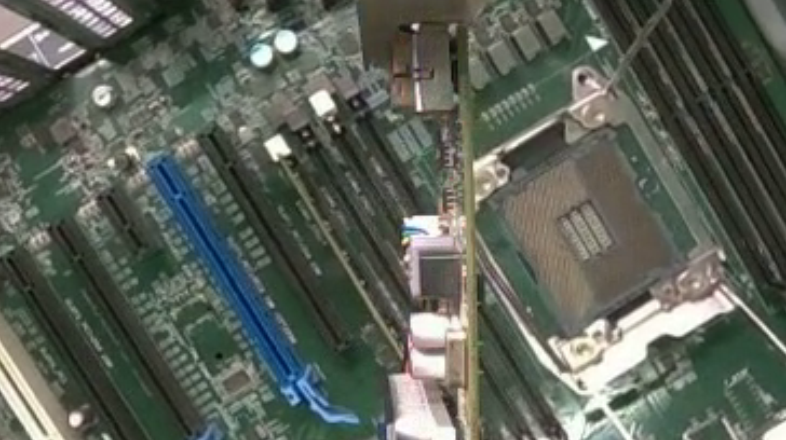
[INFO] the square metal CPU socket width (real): 4.7 cm
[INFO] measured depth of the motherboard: 30.1 cm
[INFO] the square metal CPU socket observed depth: 30.4 cm
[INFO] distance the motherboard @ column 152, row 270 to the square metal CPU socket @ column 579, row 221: 15.3 cm
